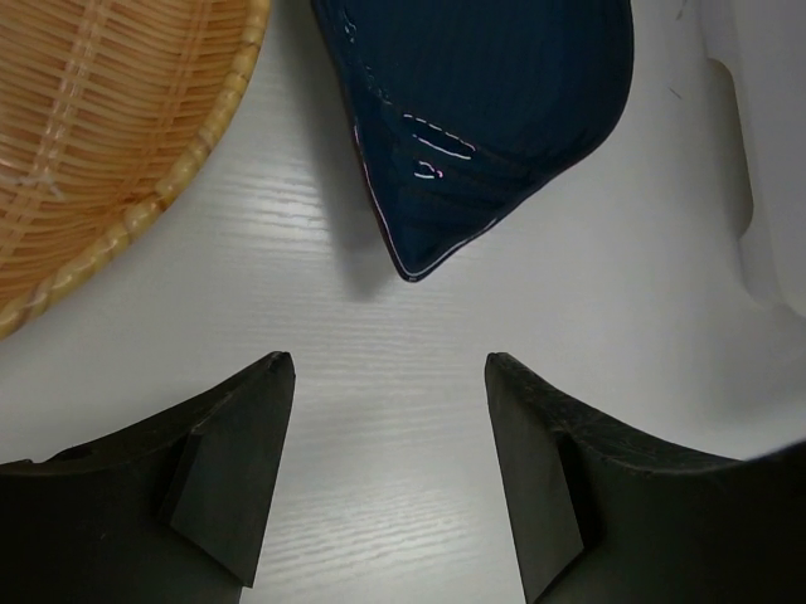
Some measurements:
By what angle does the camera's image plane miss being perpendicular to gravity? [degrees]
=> 24
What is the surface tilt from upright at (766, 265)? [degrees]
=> 6
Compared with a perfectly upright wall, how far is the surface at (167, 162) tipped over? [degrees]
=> 40
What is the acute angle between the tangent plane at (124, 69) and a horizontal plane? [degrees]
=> 1
